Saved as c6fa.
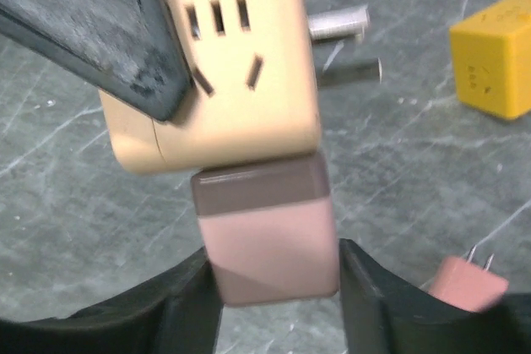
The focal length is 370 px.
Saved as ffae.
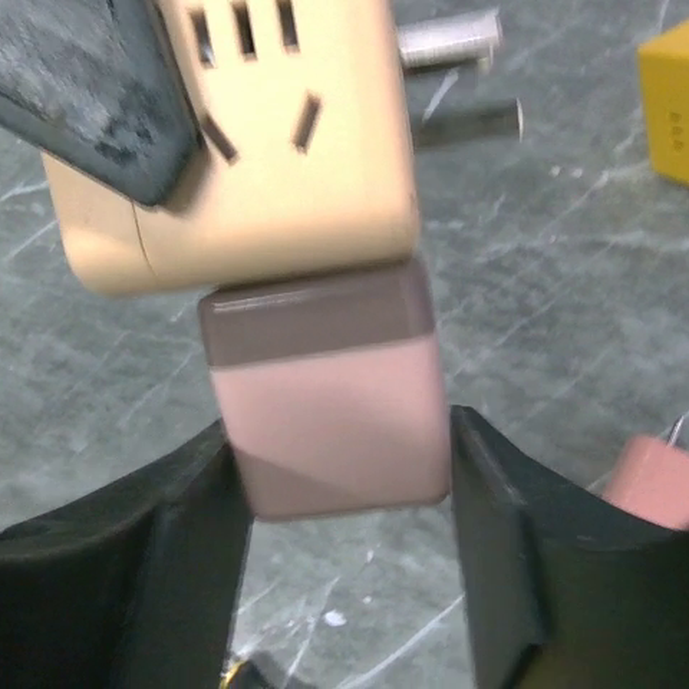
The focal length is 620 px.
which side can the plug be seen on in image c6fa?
Right
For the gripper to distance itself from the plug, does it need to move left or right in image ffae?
Left
